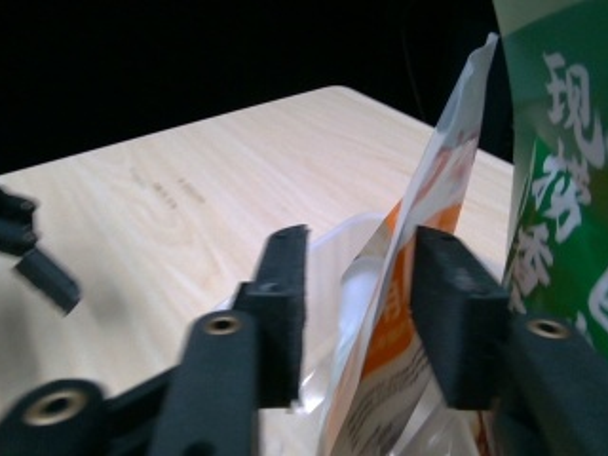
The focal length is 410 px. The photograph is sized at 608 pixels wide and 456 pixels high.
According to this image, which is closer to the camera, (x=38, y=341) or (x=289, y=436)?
(x=289, y=436)

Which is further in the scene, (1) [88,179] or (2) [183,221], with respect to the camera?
(1) [88,179]

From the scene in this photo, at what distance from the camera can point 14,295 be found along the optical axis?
30.8 cm

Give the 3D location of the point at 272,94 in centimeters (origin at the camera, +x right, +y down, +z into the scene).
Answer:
(-8.4, -36.4, 112.6)

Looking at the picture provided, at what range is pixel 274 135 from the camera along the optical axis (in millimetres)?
507

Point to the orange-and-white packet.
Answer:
[390, 329]

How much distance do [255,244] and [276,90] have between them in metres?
0.865

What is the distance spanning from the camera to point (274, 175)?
43.8 centimetres

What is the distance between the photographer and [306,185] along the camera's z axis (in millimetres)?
423

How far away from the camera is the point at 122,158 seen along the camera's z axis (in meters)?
0.462

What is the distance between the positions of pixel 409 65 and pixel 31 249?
4.459ft

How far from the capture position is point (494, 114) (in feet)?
4.184

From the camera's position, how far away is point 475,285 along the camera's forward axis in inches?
2.85

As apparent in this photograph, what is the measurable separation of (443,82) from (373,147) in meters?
1.010

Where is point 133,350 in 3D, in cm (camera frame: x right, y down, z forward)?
(-11.1, 8.0, 27.3)

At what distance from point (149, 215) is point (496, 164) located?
374mm

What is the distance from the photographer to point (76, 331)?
0.933ft
